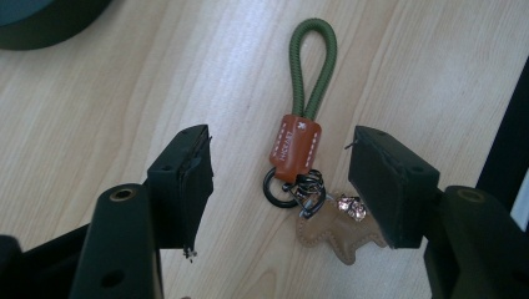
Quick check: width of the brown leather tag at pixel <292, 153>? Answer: About 0.025 metres
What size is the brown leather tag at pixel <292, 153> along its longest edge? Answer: About 0.039 metres
